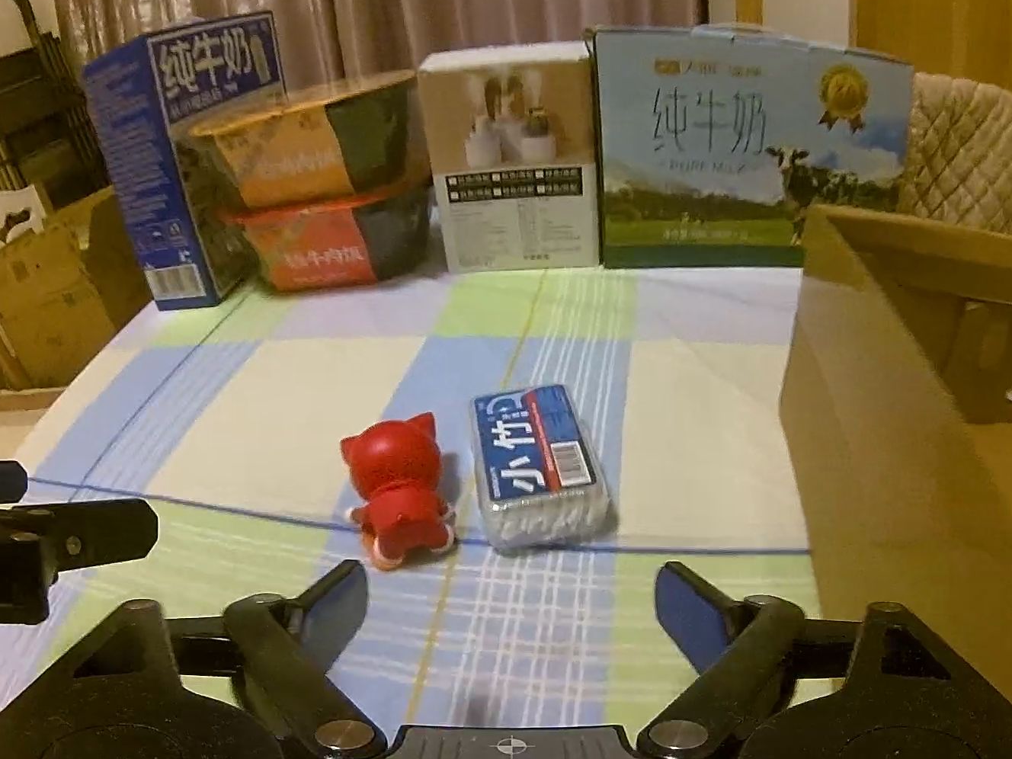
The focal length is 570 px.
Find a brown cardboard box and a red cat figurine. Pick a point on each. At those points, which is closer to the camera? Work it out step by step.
Brown cardboard box: at (950, 499), depth ≈ 10.9 cm
Red cat figurine: at (391, 461), depth ≈ 24.9 cm
Comparison: 10.9 < 24.9
Closer: brown cardboard box
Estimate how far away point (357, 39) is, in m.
1.044
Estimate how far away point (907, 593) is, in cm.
13.0
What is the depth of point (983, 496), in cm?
9.4
